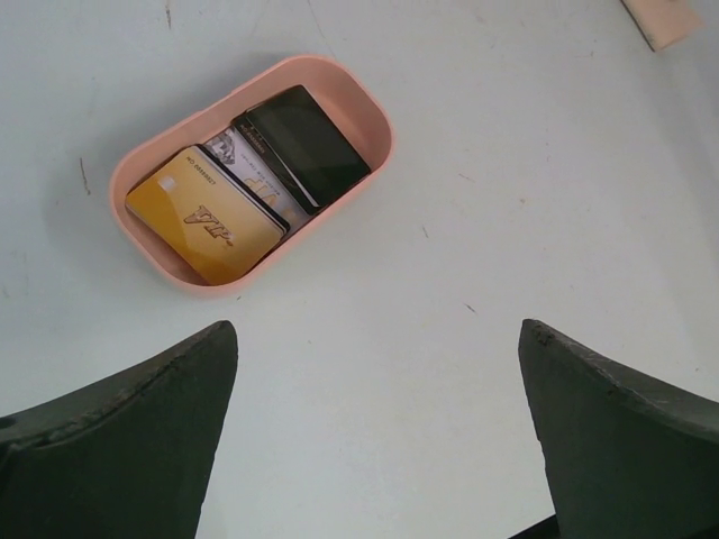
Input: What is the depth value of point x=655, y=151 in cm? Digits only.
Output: 49.0
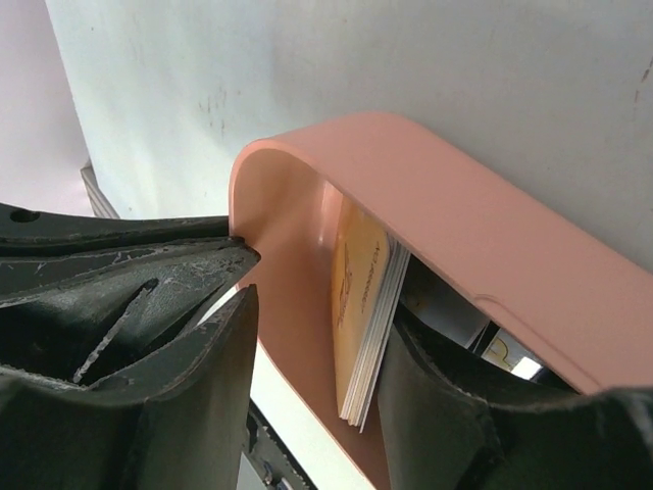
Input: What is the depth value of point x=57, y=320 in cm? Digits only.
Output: 15.0
